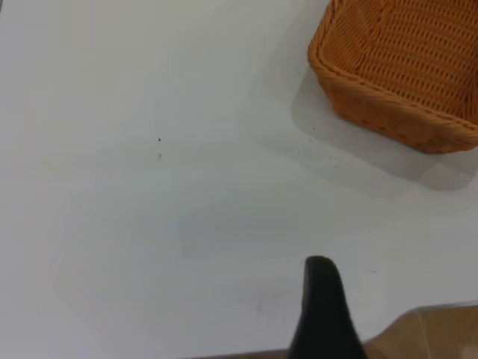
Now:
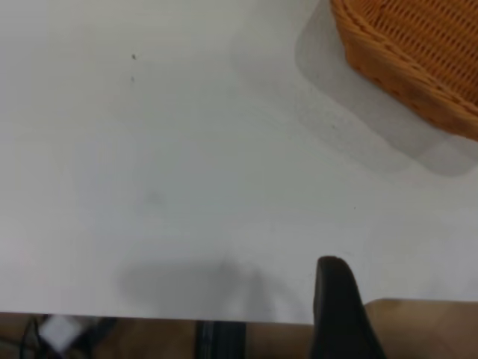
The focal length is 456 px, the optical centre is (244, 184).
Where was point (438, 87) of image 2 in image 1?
[410, 105]
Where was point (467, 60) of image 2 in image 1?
[438, 95]
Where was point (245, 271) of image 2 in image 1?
[279, 300]
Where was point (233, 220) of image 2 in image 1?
[261, 256]
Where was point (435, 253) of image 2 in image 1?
[455, 259]
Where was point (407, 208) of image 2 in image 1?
[418, 223]
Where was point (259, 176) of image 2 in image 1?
[278, 215]
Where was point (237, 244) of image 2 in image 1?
[267, 277]
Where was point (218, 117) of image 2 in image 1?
[235, 173]
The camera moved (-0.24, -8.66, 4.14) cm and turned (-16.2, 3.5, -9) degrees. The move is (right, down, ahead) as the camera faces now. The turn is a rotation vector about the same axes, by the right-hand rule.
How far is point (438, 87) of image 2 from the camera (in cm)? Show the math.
Same point in image 1: (410, 105)
Lens distortion: small
Without the rotation = (410, 105) rotated by (16.2, -3.5, 9) degrees = (413, -7)
Shift in y = -7 - 87 = -94 px
Pixels from centre = -7 - 184 = -191 px
Depth = (focal length × move down - pixels from centre × move ahead) / shift = (456 × (-8.66) - (-191) × 4.14) / (-94) = (-3948.96 - (-790.74)) / (-94) = -3158.22 / (-94) = 33.6 cm
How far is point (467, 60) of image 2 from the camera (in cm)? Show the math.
Same point in image 1: (438, 95)
Lens distortion: small
Without the rotation = (438, 95) rotated by (16.2, -3.5, 9) degrees = (444, -13)
Shift in y = -13 - 60 = -73 px
Pixels from centre = -13 - 184 = -197 px
Depth = (focal length × move down - pixels from centre × move ahead) / shift = (456 × (-8.66) - (-197) × 4.14) / (-73) = (-3948.96 - (-815.58)) / (-73) = -3133.38 / (-73) = 42.9 cm
